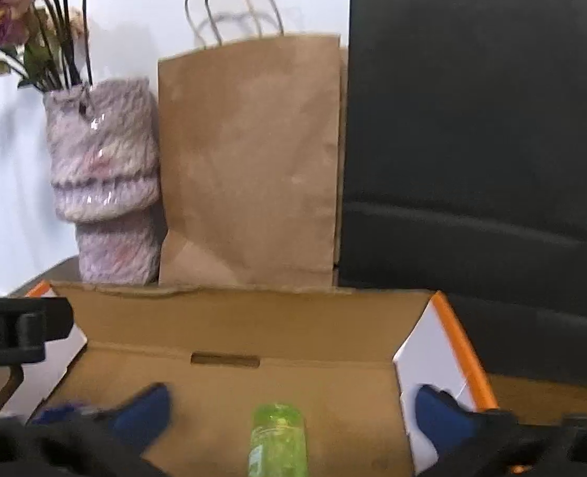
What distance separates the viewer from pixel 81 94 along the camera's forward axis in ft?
1.07

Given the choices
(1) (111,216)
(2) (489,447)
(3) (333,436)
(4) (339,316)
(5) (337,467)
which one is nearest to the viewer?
(2) (489,447)

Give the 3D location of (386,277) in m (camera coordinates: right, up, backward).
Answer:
(0.073, -0.030, -0.300)

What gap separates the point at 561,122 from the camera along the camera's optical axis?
219 millimetres

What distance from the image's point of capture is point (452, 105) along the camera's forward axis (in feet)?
0.81

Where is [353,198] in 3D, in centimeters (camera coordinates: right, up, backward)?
(4.5, 3.1, -29.1)

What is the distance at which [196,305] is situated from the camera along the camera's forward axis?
295 mm

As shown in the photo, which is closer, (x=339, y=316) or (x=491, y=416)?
(x=491, y=416)

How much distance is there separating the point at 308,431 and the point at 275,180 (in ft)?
0.70

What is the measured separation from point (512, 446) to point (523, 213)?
0.23 metres

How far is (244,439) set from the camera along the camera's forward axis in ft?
0.76

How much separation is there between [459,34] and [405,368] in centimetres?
24.9

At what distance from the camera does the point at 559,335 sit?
0.26 metres

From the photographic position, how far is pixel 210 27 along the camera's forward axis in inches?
15.32

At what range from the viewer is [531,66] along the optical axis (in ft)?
0.71

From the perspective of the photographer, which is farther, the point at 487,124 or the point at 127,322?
the point at 127,322

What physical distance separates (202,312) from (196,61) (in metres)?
0.25

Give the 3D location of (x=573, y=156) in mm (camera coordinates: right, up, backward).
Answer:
(197, 67, -222)

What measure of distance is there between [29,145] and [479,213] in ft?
2.19

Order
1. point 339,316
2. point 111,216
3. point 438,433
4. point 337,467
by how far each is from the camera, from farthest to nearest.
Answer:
point 111,216 > point 339,316 > point 337,467 > point 438,433

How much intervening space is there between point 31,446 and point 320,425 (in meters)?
0.21

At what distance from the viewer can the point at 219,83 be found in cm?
35.5

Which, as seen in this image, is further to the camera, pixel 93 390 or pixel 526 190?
pixel 93 390
